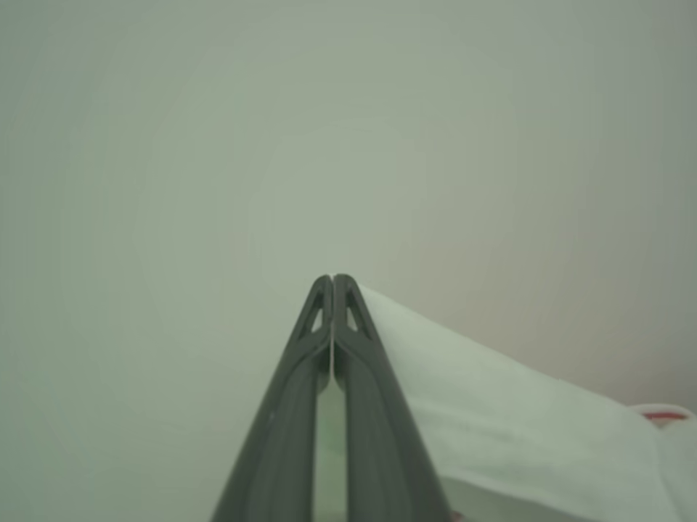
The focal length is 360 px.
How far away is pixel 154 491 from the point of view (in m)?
0.231

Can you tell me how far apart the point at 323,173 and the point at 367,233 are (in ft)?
0.237

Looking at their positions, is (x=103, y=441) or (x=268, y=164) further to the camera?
(x=268, y=164)

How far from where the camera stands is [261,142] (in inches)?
12.33

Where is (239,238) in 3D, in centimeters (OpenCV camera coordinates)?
(-10.0, -2.0, 32.0)

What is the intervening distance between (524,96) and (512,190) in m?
0.098

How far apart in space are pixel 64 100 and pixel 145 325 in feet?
0.639

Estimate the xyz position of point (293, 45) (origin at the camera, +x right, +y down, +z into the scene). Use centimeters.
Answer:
(-4.9, -19.2, 31.6)

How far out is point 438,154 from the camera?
36.5cm

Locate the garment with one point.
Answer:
(515, 405)

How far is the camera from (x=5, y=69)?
0.255m

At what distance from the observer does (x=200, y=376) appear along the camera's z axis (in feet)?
1.006

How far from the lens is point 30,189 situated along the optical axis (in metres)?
0.260

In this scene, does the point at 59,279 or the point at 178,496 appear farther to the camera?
the point at 59,279

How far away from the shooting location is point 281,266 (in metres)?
0.337

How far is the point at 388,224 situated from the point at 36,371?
1.000 ft

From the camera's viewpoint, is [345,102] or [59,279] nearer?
[59,279]

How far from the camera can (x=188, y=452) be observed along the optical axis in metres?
0.255

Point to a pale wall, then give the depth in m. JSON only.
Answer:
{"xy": [80, 144], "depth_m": 0.272}
